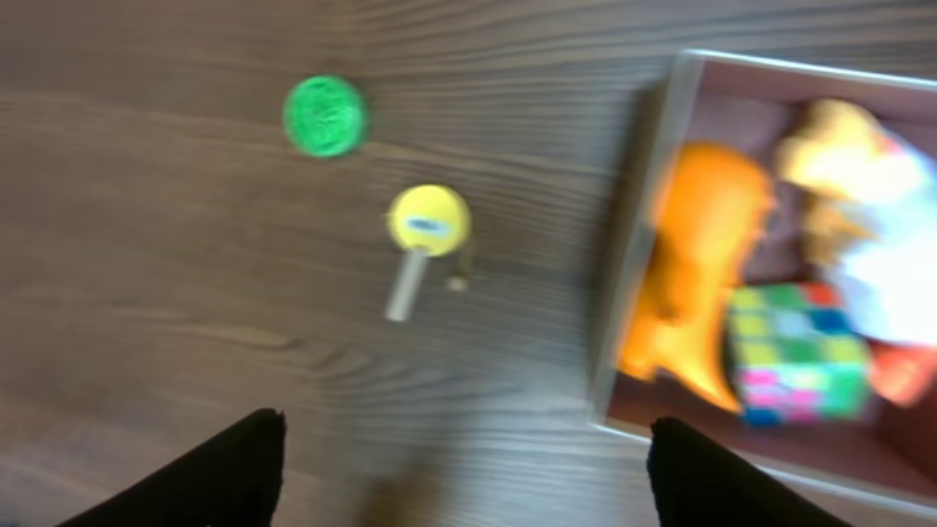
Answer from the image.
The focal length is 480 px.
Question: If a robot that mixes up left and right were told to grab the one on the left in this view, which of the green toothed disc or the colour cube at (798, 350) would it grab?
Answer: the colour cube

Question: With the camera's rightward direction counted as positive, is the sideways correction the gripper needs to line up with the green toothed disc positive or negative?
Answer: negative

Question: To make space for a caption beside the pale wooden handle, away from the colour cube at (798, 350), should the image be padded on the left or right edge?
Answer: left

